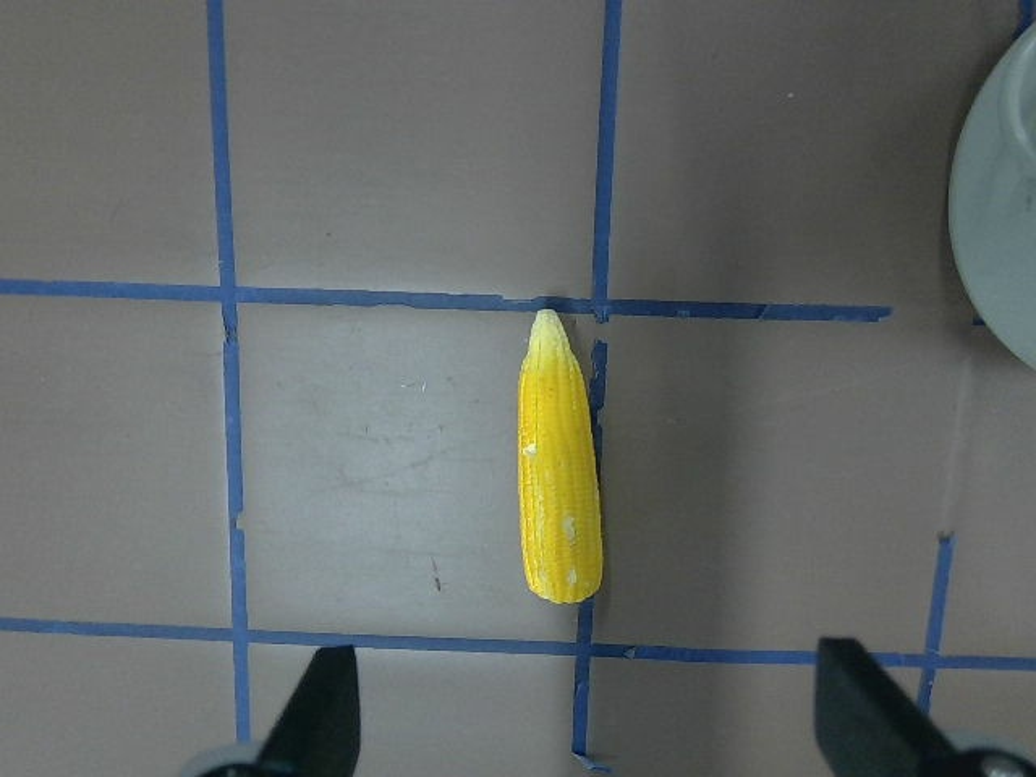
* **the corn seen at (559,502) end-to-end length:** 18 cm
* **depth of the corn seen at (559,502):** 45 cm
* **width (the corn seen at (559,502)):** 5 cm
